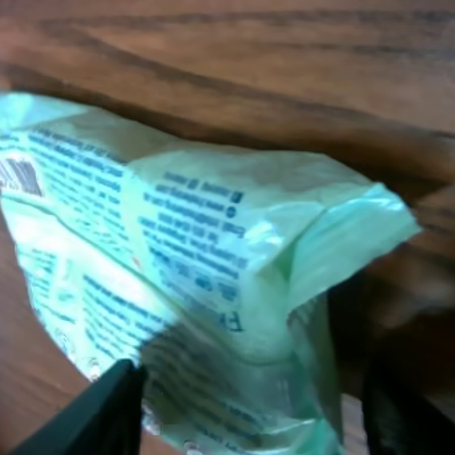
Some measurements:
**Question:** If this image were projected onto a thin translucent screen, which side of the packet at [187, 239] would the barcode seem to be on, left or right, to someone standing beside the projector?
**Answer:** left

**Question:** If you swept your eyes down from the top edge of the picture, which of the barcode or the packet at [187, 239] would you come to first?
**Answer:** the barcode

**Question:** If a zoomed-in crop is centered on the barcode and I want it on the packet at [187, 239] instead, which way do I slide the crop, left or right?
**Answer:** right

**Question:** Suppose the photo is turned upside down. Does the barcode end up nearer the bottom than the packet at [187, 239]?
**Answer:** yes

